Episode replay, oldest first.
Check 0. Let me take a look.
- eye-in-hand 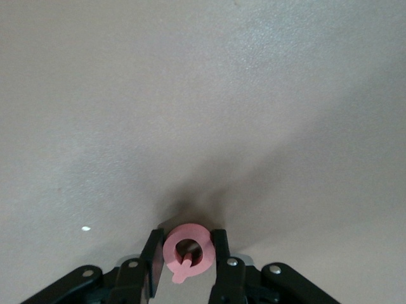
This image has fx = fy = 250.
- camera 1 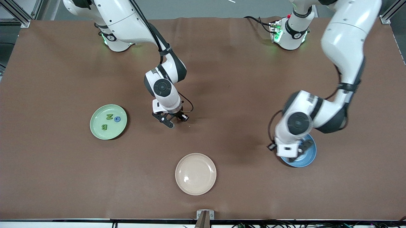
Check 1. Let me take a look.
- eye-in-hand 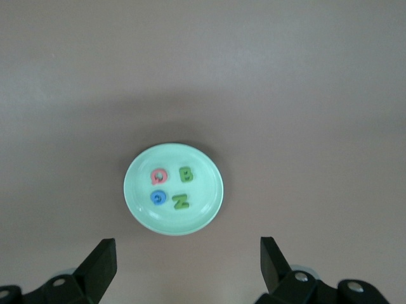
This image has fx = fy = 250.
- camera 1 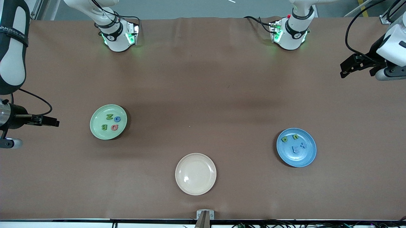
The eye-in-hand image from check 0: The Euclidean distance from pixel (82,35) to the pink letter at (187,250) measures 14.7 cm.
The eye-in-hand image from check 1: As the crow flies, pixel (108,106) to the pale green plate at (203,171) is 22.3 cm.
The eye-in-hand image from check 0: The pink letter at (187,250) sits 16.0 cm from the camera.
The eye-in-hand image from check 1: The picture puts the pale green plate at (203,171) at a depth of 49.8 cm.
